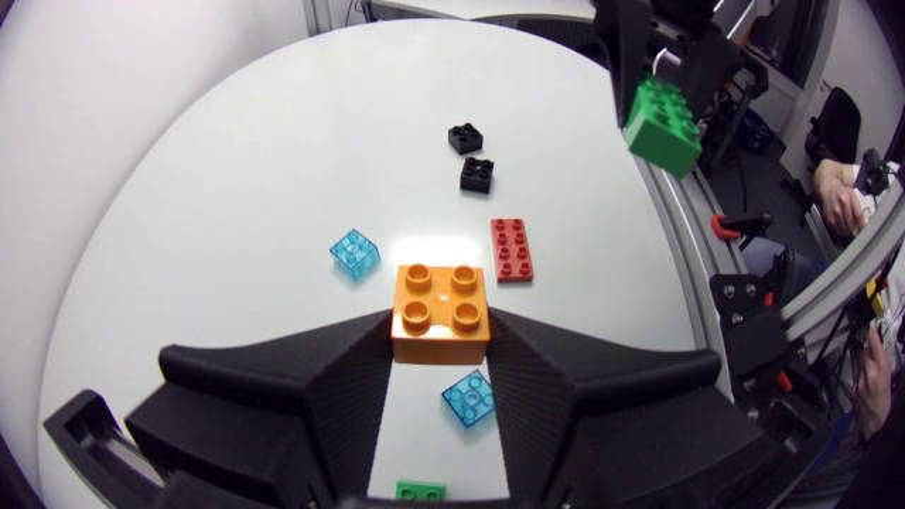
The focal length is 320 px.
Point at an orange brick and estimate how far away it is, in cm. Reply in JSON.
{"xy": [441, 311], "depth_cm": 10.5}
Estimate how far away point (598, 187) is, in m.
0.34
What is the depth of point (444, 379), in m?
0.22
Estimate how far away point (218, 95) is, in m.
0.55
